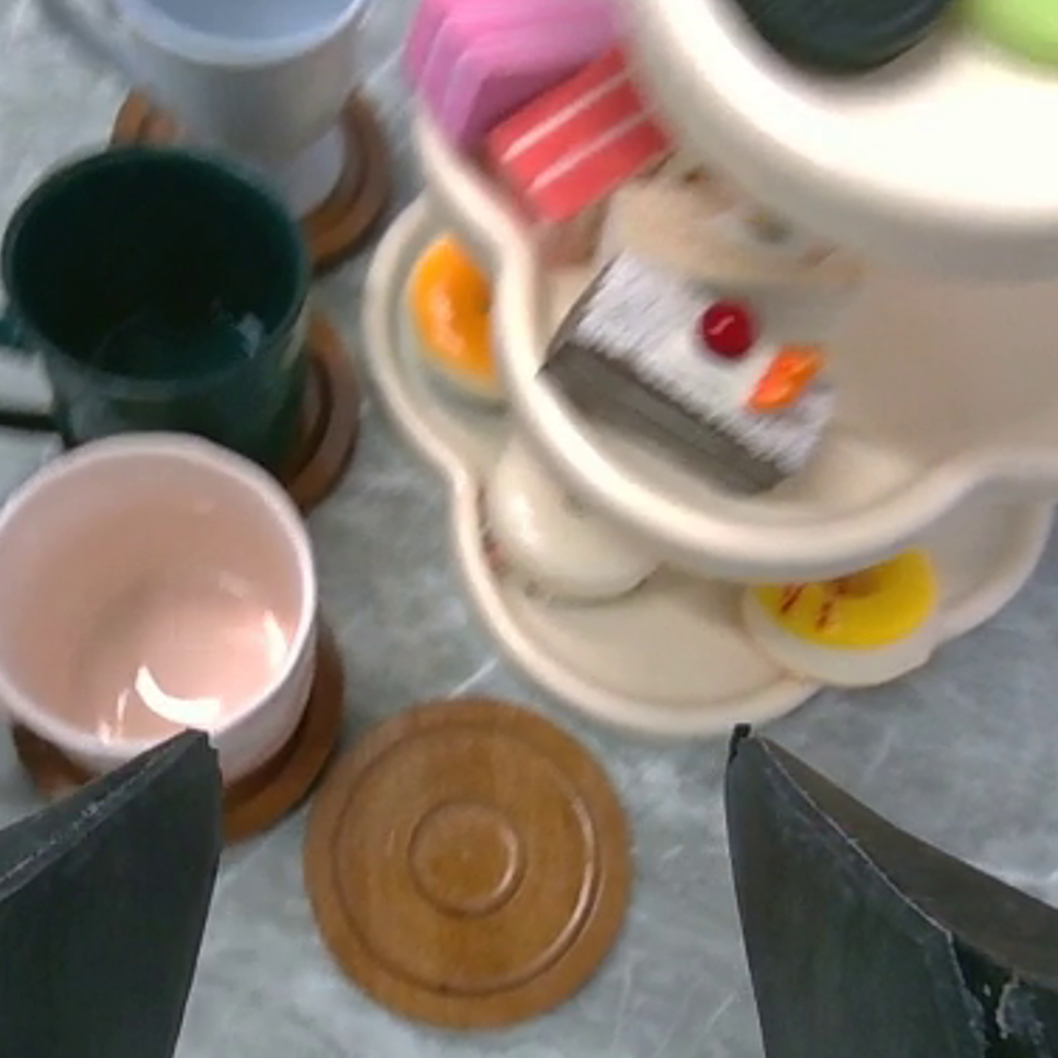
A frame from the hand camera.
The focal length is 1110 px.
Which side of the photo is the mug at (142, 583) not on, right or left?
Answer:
right
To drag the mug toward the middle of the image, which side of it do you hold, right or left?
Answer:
right
